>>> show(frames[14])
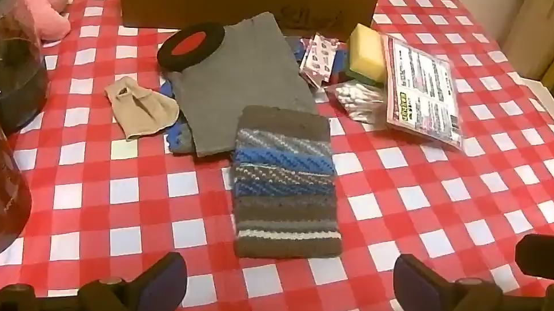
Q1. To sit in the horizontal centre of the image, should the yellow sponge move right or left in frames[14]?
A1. left

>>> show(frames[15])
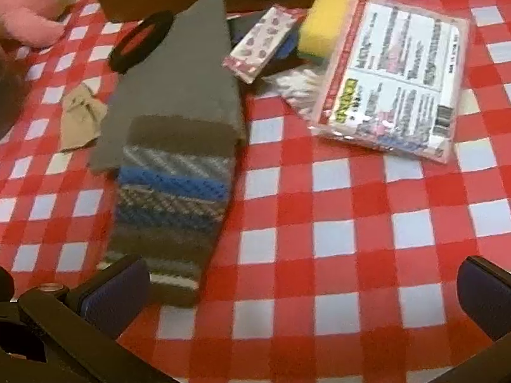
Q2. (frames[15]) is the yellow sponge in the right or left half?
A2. right

